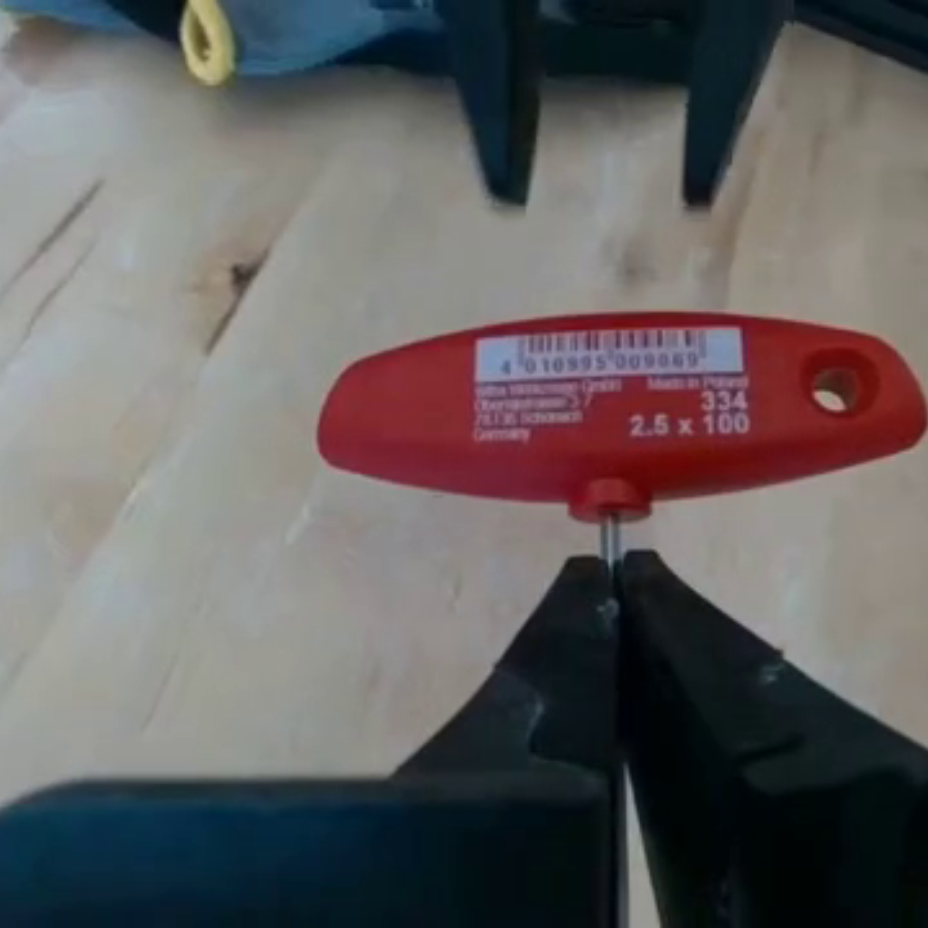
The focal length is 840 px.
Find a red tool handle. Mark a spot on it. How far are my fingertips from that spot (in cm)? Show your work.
Where the fingertips would meet: at (602, 602), depth ≈ 10.9 cm
Red tool handle: at (604, 413), depth ≈ 10.2 cm
Forward = object depth - fingertip depth = 10.2 - 10.9 = -0.7 cm
Right of the fingertips ≈ 0.0 cm
Down from the fingertips ≈ -2.4 cm
Straight-line distance = √(forward² + right² + down²) = √((-0.7)² + 0.0² + (-2.4)²) = 2.5 cm
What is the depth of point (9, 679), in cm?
17.9
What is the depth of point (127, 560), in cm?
19.5
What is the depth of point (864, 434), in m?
0.101
